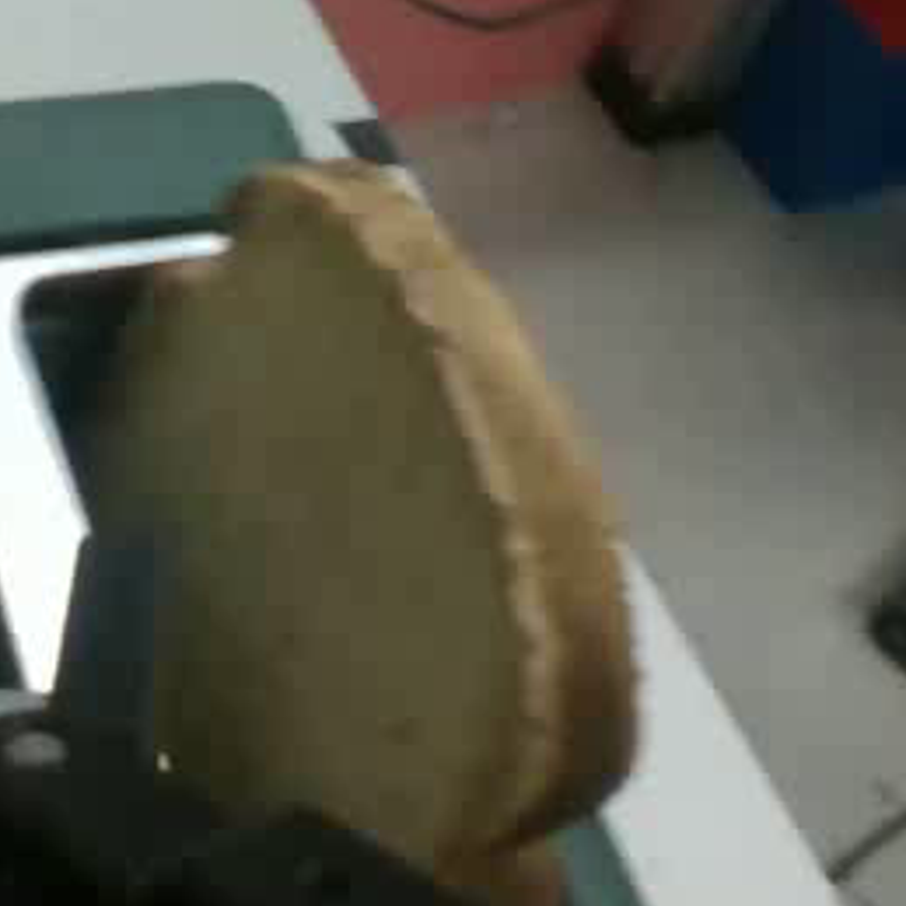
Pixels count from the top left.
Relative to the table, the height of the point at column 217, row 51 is 0 cm.
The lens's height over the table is 38 cm.
